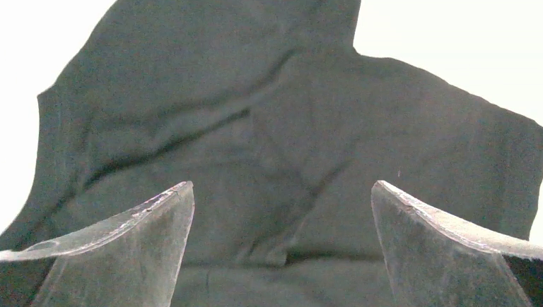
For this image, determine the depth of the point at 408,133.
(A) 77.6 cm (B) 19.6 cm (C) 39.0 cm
C
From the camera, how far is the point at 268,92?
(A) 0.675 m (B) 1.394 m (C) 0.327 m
C
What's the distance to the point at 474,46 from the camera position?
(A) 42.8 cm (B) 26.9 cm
A
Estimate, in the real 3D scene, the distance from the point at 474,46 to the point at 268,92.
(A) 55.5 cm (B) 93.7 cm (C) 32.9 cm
C
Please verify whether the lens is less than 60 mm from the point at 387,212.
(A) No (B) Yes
A
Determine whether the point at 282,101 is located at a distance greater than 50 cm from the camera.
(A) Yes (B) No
B
